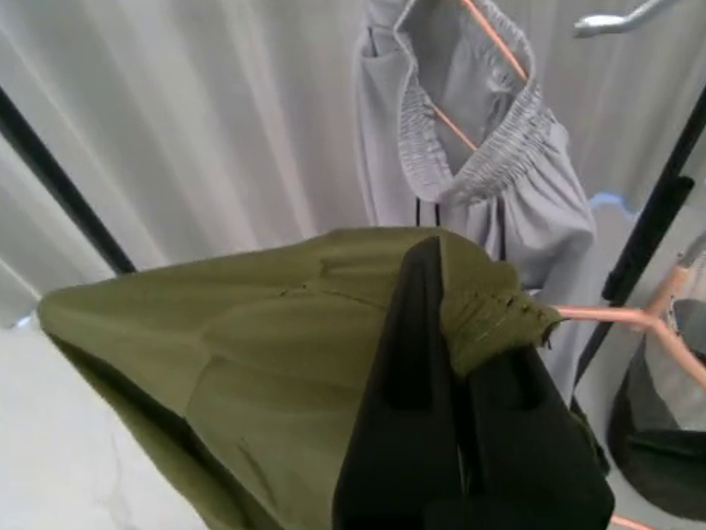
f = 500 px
By what amount is point <232, 80> deeper than point <435, 16>? (Unit: m) Digits only.
=> 0.655
Guess how far point <31, 207> is from the lens. (Unit: m) Digits only.
=> 1.318
Which is nearest the camera out of point <590, 127> and point <466, 202>?
=> point <466, 202>
distance camera point <57, 512>
(Unit: m) Digits only.
=> 1.218
What's the depth of point <261, 97> in this frame? (Unit: m) Digits only.
=> 1.140
